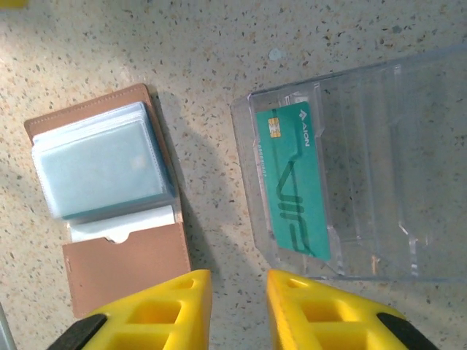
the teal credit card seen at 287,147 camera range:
15.6 centimetres
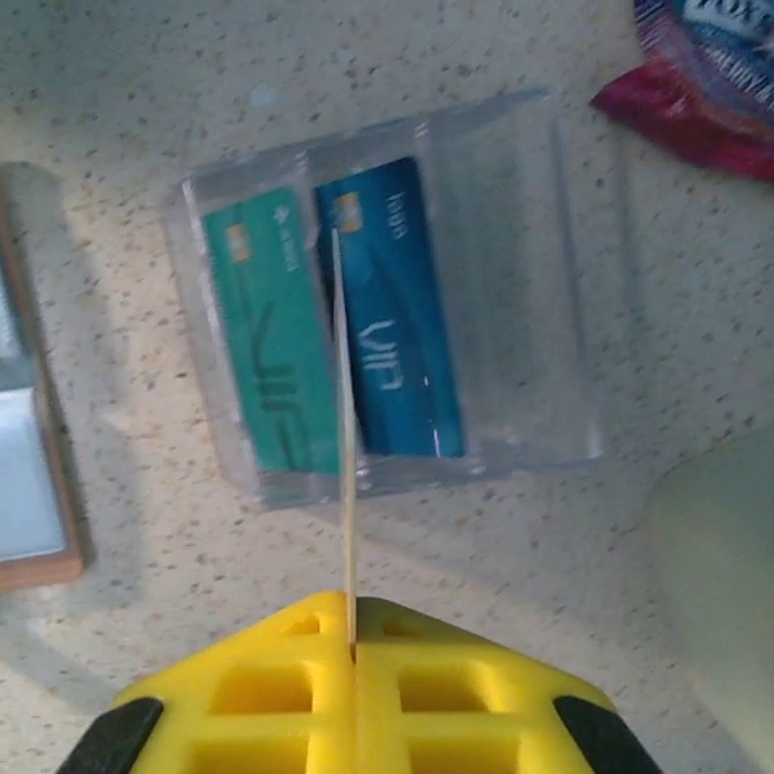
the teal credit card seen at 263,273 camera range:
19.3 centimetres
